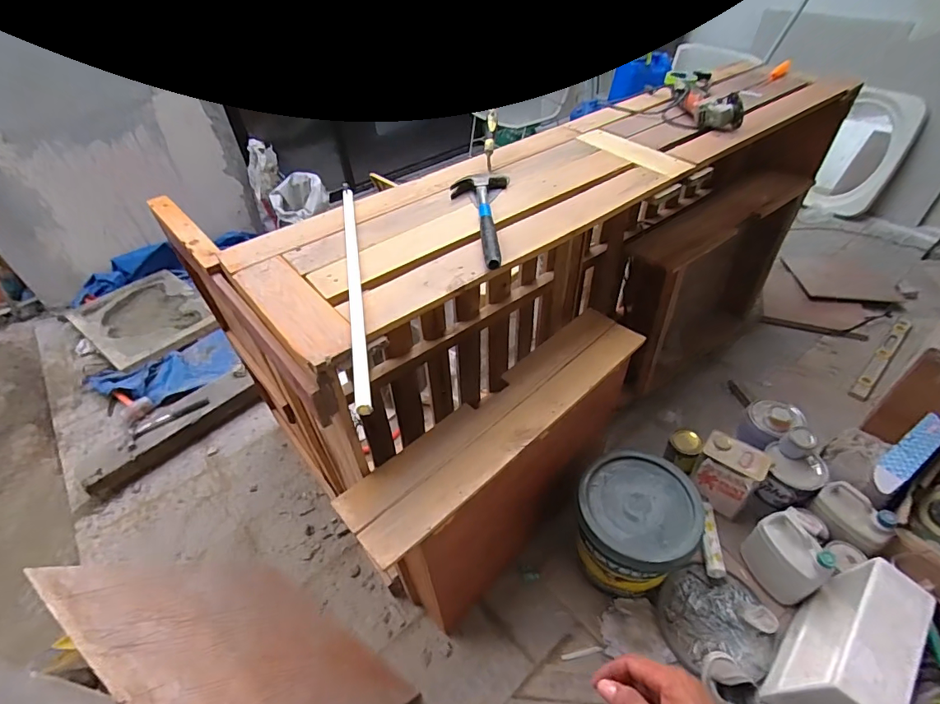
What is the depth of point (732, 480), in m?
1.351
